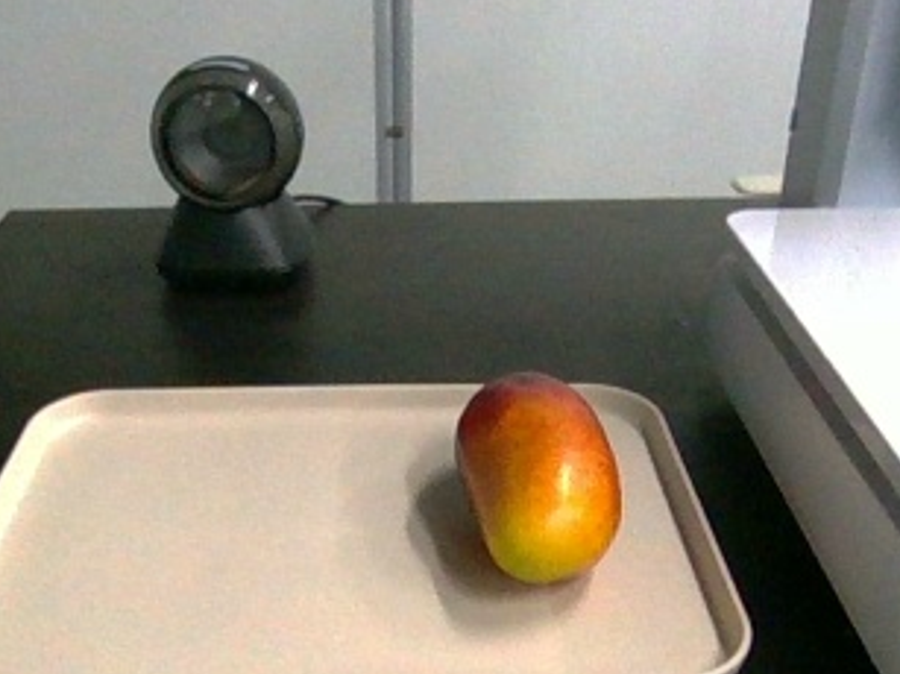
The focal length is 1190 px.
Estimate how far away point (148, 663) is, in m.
0.43
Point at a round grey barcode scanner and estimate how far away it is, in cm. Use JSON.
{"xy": [233, 174], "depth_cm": 71.3}
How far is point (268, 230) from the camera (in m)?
0.73
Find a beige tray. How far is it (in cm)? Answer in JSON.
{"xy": [209, 558], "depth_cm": 48.6}
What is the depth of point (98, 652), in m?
0.43
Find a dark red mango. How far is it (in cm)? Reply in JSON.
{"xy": [537, 476], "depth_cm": 44.3}
